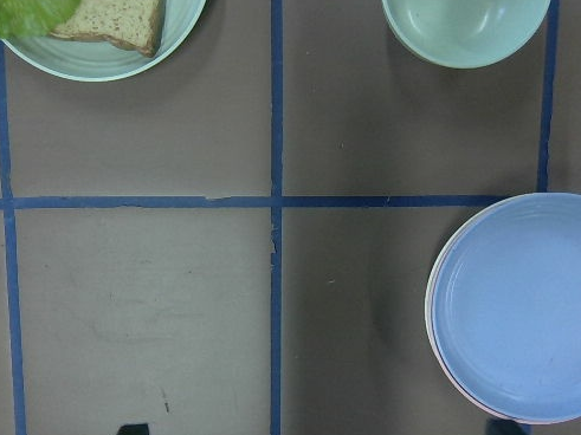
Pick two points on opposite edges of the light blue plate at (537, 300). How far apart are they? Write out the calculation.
Physical span ≈ 20.2 cm
Opposite edges: (536, 194), (536, 422)
Apparent span = 422 - 194 = 228 px
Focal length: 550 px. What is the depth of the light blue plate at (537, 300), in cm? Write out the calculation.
Distance from the camera = focal length × physical span / apparent span = 550 × 20.2 / 228 = 48.7 cm
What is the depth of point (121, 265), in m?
0.501
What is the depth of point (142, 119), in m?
0.487
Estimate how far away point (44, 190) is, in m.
0.492
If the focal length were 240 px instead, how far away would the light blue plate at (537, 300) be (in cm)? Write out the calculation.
Distance from the camera = focal length × physical span / apparent span = 240 × 20.2 / 228 = 21.3 cm
